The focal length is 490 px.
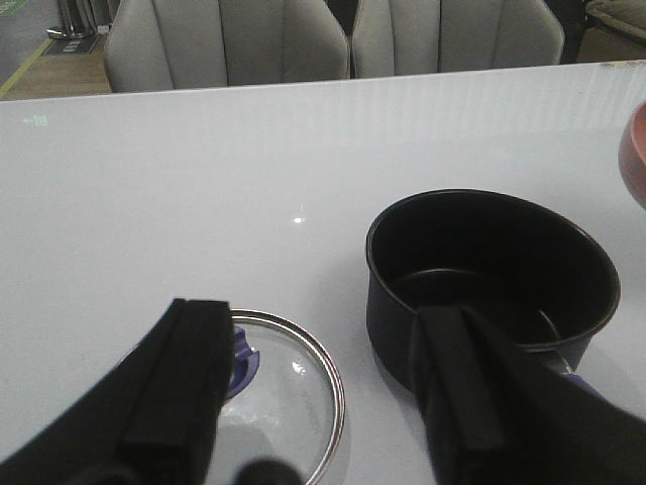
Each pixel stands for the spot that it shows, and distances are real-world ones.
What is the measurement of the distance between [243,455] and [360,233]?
0.252 metres

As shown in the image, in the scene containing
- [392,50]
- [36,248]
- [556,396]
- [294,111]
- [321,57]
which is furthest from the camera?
[392,50]

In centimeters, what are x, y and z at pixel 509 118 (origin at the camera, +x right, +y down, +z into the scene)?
(27.9, -15.2, 75.0)

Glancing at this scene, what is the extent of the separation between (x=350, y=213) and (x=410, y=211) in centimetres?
13.7

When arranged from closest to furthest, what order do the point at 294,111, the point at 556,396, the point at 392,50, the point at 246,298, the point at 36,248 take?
the point at 556,396
the point at 246,298
the point at 36,248
the point at 294,111
the point at 392,50

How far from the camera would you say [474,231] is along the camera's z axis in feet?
1.411

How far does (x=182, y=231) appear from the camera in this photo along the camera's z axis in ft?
1.690

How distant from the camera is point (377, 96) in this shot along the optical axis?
81.7 cm

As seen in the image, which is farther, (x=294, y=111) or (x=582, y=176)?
(x=294, y=111)

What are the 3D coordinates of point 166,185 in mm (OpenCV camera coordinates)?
(-187, -41, 589)

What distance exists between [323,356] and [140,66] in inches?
30.95

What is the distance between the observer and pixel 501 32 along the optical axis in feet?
3.704

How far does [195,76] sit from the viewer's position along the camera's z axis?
105.8cm

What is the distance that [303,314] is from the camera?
424 millimetres

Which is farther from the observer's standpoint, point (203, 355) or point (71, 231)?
point (71, 231)

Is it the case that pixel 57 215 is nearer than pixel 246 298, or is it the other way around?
pixel 246 298

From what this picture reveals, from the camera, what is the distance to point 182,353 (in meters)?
0.088

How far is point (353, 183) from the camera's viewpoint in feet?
1.955

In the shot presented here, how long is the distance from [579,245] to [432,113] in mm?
436

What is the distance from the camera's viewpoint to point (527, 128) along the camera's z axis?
0.722 metres

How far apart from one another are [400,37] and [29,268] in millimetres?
908

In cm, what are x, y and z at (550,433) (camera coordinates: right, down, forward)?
(3.2, 3.0, 7.0)

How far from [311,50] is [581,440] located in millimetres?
1047
